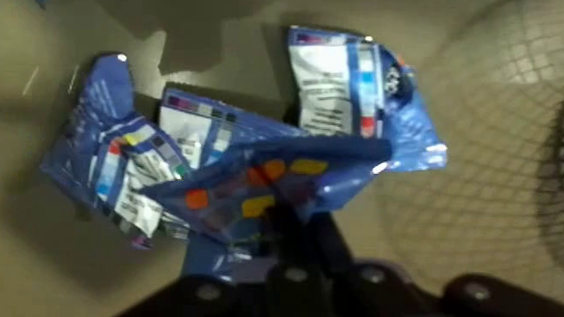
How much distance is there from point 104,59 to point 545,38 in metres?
0.202

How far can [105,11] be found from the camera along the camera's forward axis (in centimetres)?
27.0

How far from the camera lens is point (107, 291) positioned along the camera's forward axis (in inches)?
12.96

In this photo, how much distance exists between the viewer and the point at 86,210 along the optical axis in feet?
1.007

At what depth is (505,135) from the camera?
0.334 meters

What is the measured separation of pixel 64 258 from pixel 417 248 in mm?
189

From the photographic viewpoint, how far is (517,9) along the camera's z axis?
0.307 metres

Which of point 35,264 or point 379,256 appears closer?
point 35,264

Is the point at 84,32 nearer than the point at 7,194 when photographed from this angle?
Yes

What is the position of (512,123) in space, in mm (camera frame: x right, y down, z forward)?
(111, -17, 332)

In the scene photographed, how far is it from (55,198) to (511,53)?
0.747ft

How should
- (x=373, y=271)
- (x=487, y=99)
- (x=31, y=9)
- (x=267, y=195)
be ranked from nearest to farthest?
(x=373, y=271)
(x=267, y=195)
(x=31, y=9)
(x=487, y=99)

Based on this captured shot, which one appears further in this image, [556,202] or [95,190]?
[556,202]

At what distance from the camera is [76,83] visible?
0.280 metres

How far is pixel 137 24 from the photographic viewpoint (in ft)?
0.902

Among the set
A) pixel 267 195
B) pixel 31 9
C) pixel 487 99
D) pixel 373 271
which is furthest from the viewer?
pixel 487 99

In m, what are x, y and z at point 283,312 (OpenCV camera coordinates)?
(0.000, 0.027, 0.110)

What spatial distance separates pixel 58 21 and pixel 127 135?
0.191ft

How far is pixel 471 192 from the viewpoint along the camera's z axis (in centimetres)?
34.5

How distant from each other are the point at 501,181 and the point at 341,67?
0.392 ft

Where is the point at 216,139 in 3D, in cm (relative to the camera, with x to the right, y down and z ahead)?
(-3.1, -0.9, 29.3)

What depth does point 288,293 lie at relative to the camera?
121 mm

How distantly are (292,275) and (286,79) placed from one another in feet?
0.595
